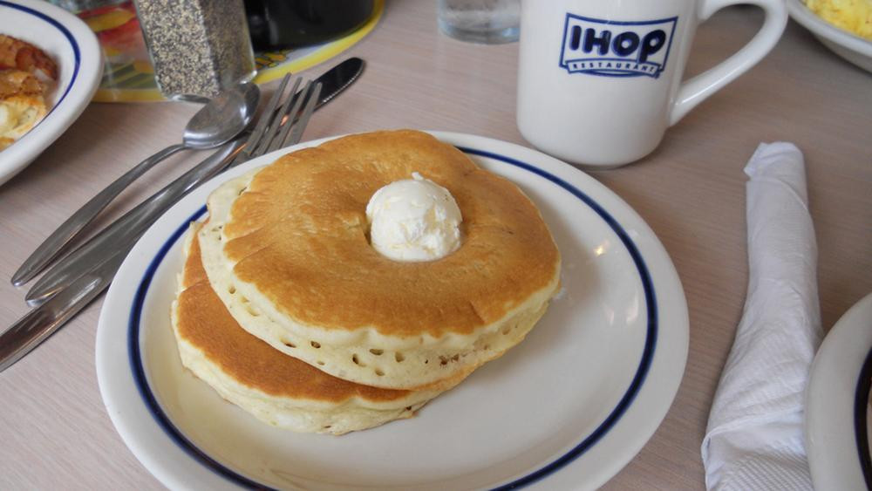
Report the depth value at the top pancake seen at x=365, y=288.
12.8 inches from the camera.
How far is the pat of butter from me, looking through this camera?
Its depth is about 13.5 inches.
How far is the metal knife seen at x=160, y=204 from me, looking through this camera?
16.6 inches or so.
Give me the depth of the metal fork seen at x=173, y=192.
Maybe 16.9 inches.
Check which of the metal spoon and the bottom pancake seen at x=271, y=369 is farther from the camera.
It's the metal spoon.
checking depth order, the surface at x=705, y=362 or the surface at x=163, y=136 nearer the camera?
The surface at x=705, y=362 is nearer the lens.
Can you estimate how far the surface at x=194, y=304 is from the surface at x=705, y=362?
Looks like 7.9 inches.
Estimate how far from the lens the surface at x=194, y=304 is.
Around 13.7 inches.
